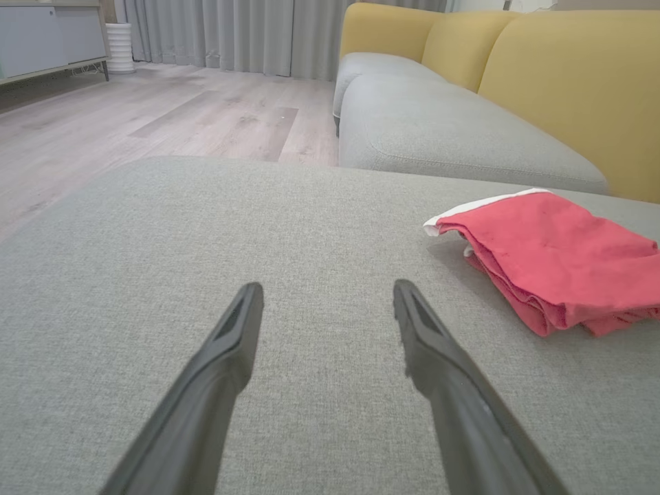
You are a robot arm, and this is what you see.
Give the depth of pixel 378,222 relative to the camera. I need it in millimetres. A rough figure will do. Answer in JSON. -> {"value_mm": 344}
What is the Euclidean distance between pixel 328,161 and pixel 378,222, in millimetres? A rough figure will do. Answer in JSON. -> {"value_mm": 1296}
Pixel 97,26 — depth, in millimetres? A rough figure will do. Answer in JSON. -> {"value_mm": 2400}
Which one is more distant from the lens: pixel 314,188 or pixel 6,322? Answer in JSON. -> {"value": "pixel 314,188"}
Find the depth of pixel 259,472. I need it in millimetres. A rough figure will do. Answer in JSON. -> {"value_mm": 160}
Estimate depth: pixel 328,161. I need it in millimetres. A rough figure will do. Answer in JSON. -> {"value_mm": 1583}
